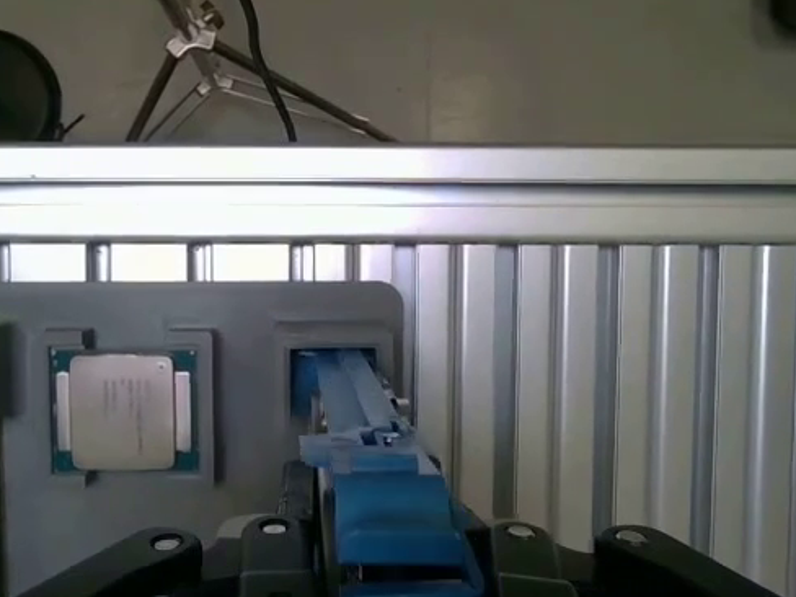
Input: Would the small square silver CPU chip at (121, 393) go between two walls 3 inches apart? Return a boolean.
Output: True
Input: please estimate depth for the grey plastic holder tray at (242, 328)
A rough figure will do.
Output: 25 centimeters.
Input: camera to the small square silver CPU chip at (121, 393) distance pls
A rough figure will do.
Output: 24 centimeters.
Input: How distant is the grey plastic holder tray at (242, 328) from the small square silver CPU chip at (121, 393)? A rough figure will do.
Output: 5 centimeters.
